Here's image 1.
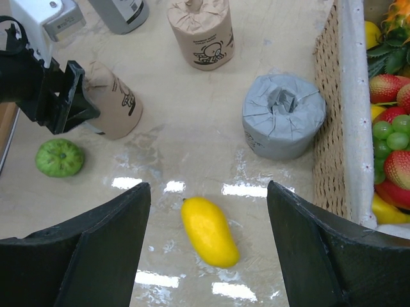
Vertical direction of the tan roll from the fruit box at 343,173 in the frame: up
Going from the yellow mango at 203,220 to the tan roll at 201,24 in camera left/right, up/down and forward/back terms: 0.5 cm to the left, 30.9 cm up and 2.9 cm forward.
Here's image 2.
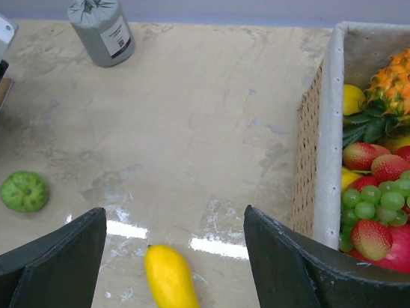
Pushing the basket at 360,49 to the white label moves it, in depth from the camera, farther
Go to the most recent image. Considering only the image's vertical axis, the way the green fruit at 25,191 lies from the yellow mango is up.
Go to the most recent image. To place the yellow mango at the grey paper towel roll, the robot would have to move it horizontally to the left in the image.
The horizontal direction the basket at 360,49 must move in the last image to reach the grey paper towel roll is left.
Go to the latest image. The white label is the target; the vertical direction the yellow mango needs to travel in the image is up.
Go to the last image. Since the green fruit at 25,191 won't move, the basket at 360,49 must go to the left in the image to meet it.
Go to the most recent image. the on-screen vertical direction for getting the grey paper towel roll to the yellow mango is down
